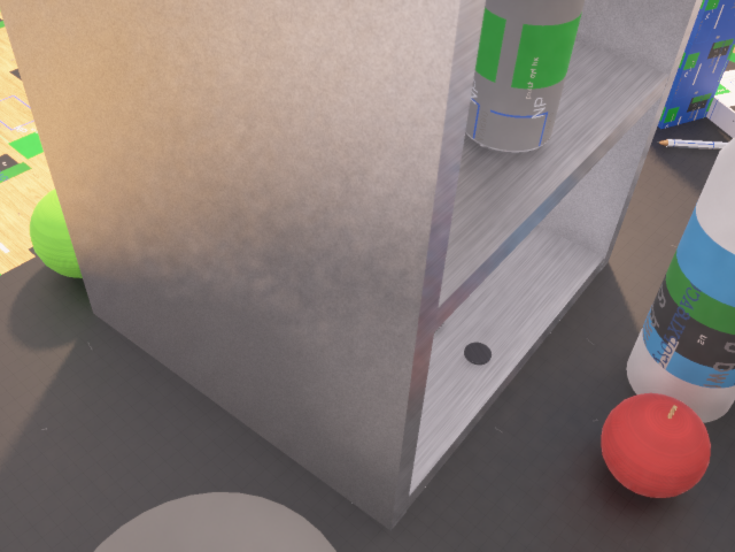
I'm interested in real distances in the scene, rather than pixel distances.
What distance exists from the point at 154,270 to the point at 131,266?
0.088ft

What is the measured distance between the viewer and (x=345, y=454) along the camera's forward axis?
17.63 inches

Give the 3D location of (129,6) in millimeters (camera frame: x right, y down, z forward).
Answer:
(-106, -119, 338)

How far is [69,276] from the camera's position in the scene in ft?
1.931

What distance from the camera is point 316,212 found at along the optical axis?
33.5cm

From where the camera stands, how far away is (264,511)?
1.495 ft

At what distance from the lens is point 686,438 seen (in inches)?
17.88

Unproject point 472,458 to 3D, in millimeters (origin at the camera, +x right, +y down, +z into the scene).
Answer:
(70, 121, 505)

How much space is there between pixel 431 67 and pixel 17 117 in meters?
1.889

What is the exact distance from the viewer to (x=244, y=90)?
32.0 centimetres

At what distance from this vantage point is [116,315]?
0.555 m

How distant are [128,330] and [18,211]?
4.063 ft

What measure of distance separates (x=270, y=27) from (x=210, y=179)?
0.346 feet

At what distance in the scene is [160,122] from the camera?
1.230ft

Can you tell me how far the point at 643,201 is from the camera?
0.709m

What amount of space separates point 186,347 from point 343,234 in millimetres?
217

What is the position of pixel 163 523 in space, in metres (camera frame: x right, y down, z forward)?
(-0.120, 0.146, 0.449)

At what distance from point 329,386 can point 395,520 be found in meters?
0.107
